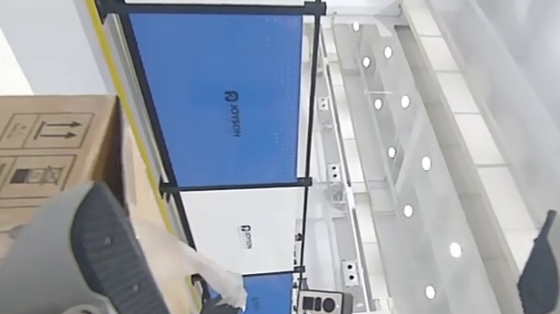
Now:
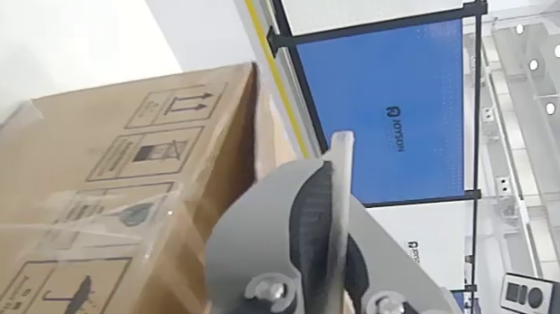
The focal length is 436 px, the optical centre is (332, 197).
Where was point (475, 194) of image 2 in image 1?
[306, 181]
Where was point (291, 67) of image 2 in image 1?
[121, 35]
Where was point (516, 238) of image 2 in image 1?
[342, 221]
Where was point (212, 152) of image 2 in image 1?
[88, 180]
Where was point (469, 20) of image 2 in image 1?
[309, 15]
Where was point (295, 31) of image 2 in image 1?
out of view
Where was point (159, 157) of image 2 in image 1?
[36, 181]
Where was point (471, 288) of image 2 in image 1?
[300, 269]
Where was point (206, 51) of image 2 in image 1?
[25, 9]
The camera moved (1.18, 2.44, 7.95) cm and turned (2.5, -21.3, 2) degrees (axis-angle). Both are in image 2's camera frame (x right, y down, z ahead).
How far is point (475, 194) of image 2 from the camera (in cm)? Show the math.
Match in image 1: (306, 181)
Lens distortion: small
Without the rotation = (306, 181) rotated by (-2.5, 21.3, -2) degrees = (472, 198)
Parallax in y = 198 - 194 = 4 px, too small to triangulate
Estimated depth ≈ 313.9 cm
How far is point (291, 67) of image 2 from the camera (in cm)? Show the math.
Match in image 1: (121, 35)
Lens distortion: small
Without the rotation = (121, 35) rotated by (-2.5, 21.3, -2) degrees = (295, 75)
Parallax in y = 75 - 67 = 8 px, too small to triangulate
Estimated depth ≈ 252.7 cm
